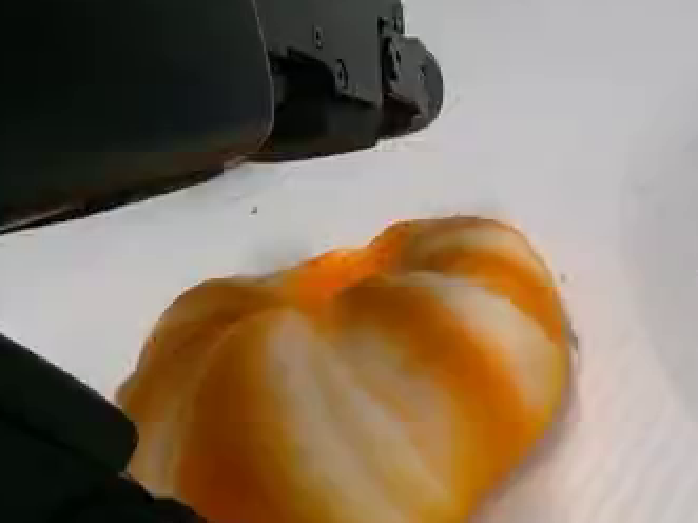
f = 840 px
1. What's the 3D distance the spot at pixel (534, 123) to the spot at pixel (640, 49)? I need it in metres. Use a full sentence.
The spot at pixel (640, 49) lies at a distance from the spot at pixel (534, 123) of about 0.04 m.
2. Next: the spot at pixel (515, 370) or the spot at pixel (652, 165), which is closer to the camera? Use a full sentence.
Measured from the camera, the closer of the spot at pixel (515, 370) and the spot at pixel (652, 165) is the spot at pixel (515, 370).
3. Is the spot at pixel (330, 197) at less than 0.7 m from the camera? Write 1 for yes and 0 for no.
1
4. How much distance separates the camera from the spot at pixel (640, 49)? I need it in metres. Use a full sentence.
Relative to the camera, the spot at pixel (640, 49) sits at a depth of 0.26 m.
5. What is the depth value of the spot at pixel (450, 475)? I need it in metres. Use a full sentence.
The photo places the spot at pixel (450, 475) at a depth of 0.16 m.
